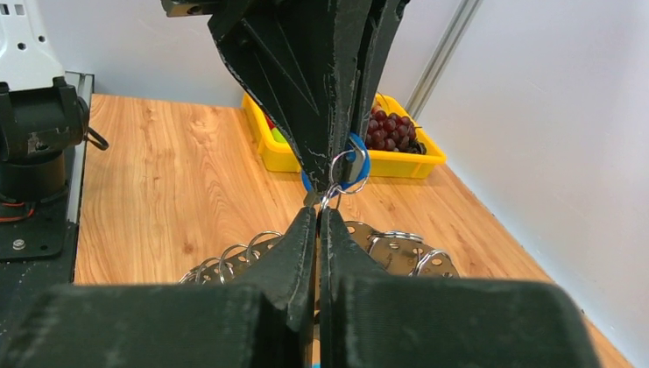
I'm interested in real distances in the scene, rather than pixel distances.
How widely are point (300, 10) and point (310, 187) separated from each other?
77mm

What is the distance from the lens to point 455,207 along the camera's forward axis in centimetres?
74.1

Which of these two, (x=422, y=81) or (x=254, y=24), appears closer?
(x=254, y=24)

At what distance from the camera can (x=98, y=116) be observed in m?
0.581

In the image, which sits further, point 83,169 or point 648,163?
point 648,163

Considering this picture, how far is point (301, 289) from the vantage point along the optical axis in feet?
0.252

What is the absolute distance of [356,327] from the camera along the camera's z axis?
3.3 cm

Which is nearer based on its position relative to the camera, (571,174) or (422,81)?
(571,174)

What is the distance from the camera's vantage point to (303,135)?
159mm

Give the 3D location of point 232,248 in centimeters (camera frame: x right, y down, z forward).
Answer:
(-11.3, 7.9, 46.3)

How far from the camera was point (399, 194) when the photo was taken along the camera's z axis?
70.4 cm

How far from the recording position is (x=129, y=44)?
25.37 inches

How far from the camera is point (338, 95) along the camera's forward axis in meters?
0.134

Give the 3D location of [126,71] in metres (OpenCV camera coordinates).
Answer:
(-0.363, -0.206, 0.672)

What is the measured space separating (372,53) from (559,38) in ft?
2.329

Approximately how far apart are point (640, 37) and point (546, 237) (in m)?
0.353

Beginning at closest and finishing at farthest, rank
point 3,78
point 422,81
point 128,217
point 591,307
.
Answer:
1. point 3,78
2. point 128,217
3. point 591,307
4. point 422,81

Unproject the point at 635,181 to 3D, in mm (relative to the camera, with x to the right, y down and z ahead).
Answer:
(478, -4, 581)

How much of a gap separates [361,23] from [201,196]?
448mm

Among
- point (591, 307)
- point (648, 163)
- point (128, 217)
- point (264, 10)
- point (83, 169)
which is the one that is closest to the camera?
point (264, 10)

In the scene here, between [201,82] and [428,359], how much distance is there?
0.781 metres

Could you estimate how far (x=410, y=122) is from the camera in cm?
71.5

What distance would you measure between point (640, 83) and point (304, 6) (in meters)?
0.667
